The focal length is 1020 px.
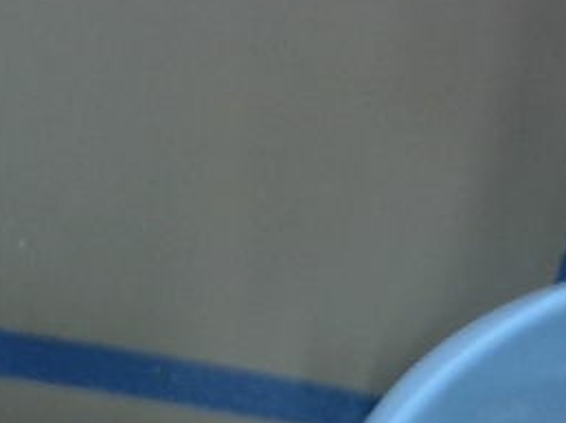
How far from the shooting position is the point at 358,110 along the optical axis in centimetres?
21.2

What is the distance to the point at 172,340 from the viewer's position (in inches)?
8.19

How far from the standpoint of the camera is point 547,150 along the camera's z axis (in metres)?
0.217

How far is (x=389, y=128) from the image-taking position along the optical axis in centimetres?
21.3

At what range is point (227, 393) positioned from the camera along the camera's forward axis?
20.8 centimetres

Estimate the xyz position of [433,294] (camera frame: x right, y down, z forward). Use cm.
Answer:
(3.2, 1.8, 21.4)

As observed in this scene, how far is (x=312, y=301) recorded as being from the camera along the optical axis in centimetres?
21.2

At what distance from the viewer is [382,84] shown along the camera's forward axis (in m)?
0.213

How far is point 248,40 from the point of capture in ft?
0.685

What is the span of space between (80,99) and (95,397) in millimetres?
60

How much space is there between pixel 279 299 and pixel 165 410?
33mm

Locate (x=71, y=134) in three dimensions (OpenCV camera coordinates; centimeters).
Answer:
(-4.2, -1.5, 20.6)

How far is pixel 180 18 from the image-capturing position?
0.207 m

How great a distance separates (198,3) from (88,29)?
22 millimetres

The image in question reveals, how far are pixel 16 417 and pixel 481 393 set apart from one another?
3.66 inches

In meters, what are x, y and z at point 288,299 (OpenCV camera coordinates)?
(0.001, 0.018, 0.211)
